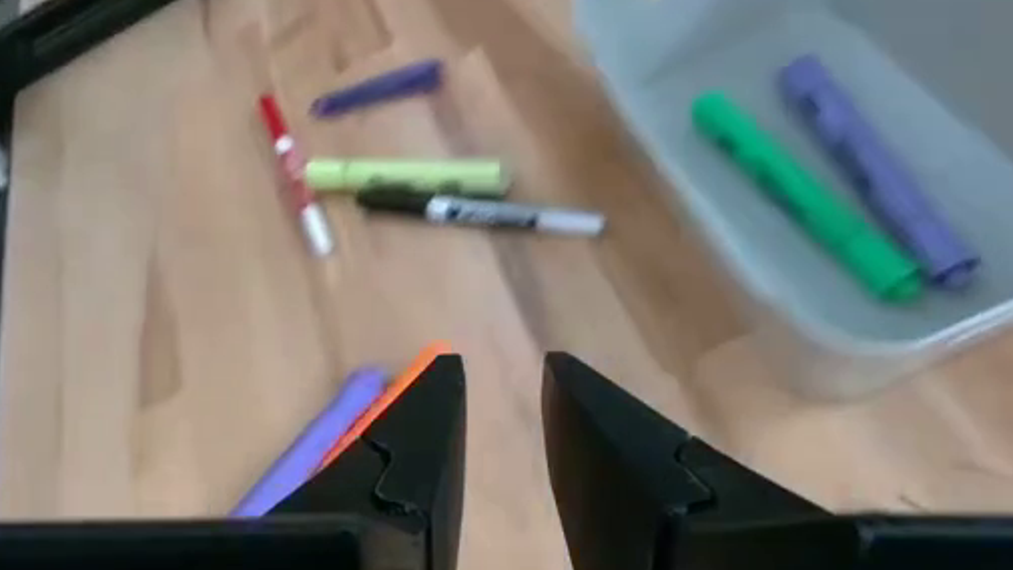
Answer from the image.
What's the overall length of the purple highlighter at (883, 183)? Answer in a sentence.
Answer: Tip to tip, the purple highlighter at (883, 183) measures about 0.120 meters.
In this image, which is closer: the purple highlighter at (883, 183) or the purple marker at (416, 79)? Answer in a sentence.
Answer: Comparing the purple highlighter at (883, 183) with the purple marker at (416, 79), the nearer to the camera is the purple highlighter.
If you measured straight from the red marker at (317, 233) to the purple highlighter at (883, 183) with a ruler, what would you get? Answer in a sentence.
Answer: As the crow flies, the red marker at (317, 233) to the purple highlighter at (883, 183) is 0.269 meters.
